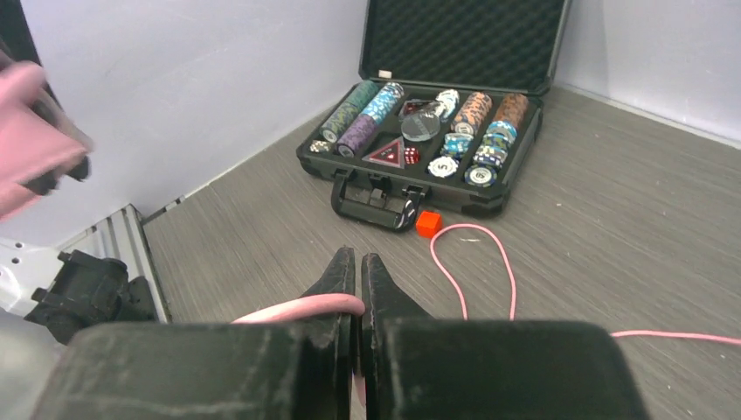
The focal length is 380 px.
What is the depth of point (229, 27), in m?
0.654
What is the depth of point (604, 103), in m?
0.579
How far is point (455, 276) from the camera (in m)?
0.454
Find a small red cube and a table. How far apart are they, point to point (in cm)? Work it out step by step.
Small red cube: at (427, 225), depth ≈ 48.5 cm
Table: at (475, 263), depth ≈ 45.8 cm
Gap across the image ≈ 7.1 cm
Depth gap = 48.5 − 45.8 = 2.7 cm
Distance = √(gap across the image² + depth gap²) = √(7.1² + 2.7²) = 7.6 cm
